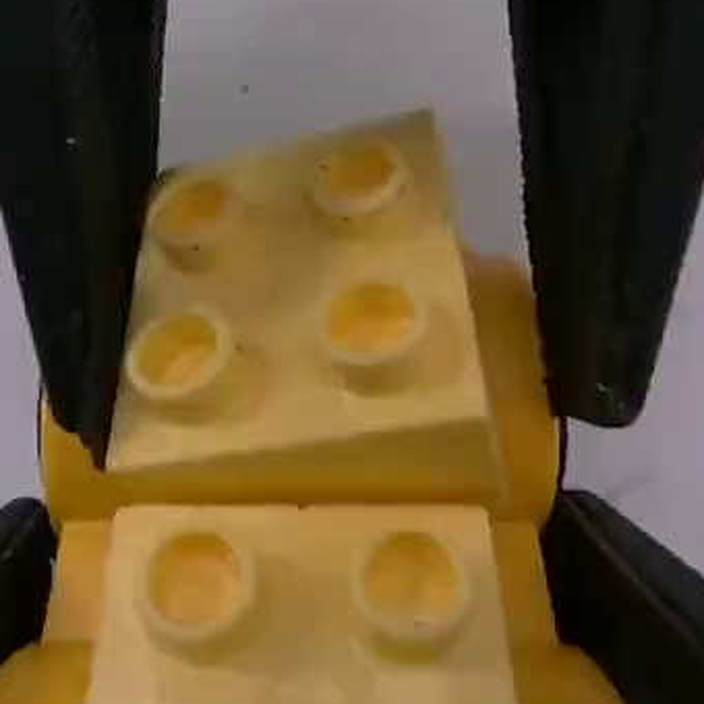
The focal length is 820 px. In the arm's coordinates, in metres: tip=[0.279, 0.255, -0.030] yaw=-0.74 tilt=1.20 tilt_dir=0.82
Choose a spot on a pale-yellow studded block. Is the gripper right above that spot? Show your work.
Pale-yellow studded block: pixel (305, 342)
Going straight down, the gripper lands at: (306, 541)
Offset right in the image ~ -0.001 m
Offset up in the image ~ 0.004 m
Image right, in the arm's axes = (cos(yaw), sin(yaw)) = (cos(-0.74), sin(-0.74)) = (0.738, -0.674)
Image up, in the arm's axes = (-sin(yaw), cos(yaw)) = (0.674, 0.738)
Move = offset right * image right + offset up * image up = -0.001 * (0.738, -0.674) + 0.004 * (0.674, 0.738) = (0.002, 0.004) m
New position = tip + move = (0.279, 0.255) + (0.002, 0.004) = (0.281, 0.259) m
Distance to move = sqrt(0.002**2 + 0.004**2) = 0.004 m
Lined up (within 0.02 m)? 0.004 < 0.02, so yes
